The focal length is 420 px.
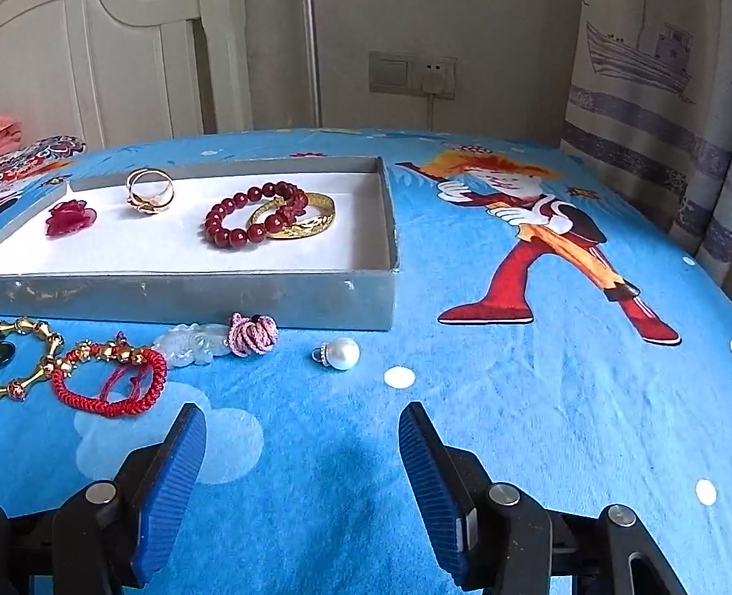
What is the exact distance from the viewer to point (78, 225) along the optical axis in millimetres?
275

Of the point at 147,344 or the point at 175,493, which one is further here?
the point at 147,344

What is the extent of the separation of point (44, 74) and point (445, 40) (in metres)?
1.066

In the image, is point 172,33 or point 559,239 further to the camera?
point 172,33

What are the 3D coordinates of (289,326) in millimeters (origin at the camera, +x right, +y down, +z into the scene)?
(-35, 13, 190)

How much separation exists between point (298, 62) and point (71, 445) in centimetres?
85.5

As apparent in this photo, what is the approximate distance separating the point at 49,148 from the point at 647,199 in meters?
1.061

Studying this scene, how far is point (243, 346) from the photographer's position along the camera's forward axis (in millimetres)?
168

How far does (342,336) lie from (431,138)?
40.5cm

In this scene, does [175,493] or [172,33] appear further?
[172,33]

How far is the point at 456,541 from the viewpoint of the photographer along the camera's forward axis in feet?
0.227

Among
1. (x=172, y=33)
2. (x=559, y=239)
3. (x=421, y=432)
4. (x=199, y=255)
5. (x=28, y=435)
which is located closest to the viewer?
(x=421, y=432)

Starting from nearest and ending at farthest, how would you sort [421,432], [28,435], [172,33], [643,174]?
[421,432] → [28,435] → [643,174] → [172,33]

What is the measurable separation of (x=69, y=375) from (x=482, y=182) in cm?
35.4

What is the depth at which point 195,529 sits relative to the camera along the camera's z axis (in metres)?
0.109

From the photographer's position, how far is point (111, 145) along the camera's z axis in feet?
2.957

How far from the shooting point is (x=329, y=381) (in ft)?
0.548

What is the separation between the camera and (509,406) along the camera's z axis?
15.8cm

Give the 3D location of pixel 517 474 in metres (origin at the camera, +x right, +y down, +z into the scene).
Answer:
(0.055, 0.061, 0.131)

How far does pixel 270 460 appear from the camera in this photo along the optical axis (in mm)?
134

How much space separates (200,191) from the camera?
0.317 metres

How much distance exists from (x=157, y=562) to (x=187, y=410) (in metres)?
0.050

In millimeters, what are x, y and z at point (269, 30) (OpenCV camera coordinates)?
(-183, -571, 742)
